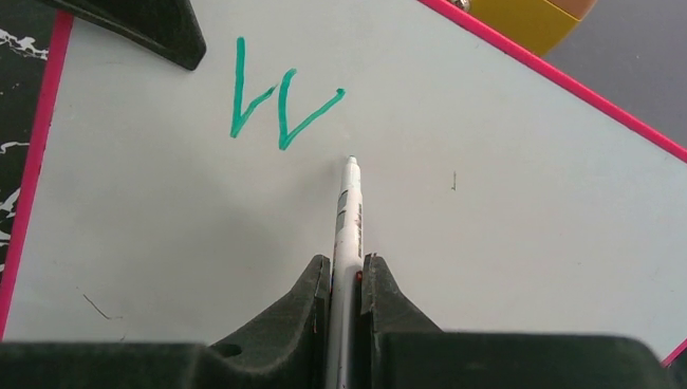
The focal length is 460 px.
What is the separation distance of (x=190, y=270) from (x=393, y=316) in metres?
0.178

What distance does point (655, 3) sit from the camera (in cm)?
49.2

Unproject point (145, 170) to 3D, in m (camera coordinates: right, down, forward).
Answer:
(-0.090, -0.011, 0.215)

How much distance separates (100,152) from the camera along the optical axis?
0.209 m

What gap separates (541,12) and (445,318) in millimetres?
290

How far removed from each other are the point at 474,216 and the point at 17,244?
0.227 meters

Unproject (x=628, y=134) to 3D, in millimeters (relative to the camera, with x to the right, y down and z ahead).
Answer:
(149, -31, 231)

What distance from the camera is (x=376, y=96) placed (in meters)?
0.210

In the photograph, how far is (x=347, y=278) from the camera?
0.126 m

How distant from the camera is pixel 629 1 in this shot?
1.667 feet

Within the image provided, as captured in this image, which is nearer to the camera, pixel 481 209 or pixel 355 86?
pixel 355 86

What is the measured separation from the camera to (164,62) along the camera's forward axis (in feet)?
0.639

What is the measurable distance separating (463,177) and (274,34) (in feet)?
0.374

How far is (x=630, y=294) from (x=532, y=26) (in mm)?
254

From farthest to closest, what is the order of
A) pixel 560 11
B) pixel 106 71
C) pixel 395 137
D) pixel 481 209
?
1. pixel 560 11
2. pixel 481 209
3. pixel 395 137
4. pixel 106 71

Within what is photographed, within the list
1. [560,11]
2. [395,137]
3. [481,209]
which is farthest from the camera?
[560,11]

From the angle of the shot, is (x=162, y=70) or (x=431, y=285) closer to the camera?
(x=162, y=70)

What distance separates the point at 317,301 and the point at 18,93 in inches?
14.16

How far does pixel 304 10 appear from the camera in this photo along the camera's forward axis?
0.624 ft

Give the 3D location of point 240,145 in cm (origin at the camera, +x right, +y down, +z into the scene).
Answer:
(-4.7, -2.2, 21.4)

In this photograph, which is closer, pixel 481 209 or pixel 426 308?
pixel 481 209

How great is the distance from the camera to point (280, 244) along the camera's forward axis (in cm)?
24.1

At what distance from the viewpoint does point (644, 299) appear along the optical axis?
286 millimetres
